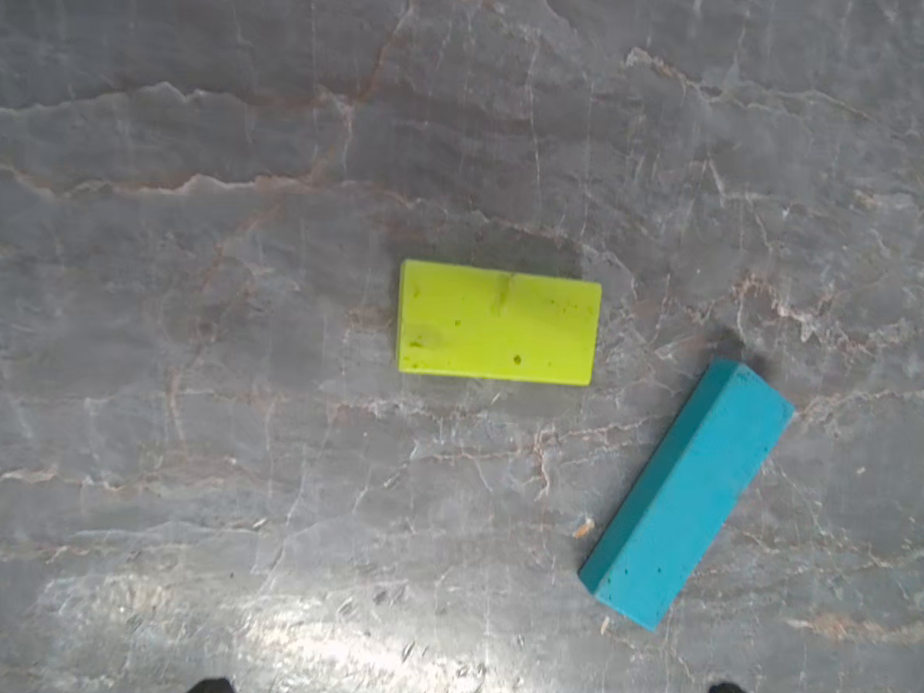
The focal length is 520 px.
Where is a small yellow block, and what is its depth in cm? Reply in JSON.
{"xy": [481, 323], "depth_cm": 15.1}
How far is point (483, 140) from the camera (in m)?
0.155
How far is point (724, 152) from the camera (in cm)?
17.0
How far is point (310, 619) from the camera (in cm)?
17.2
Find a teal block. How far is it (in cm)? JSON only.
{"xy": [728, 429], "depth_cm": 17.4}
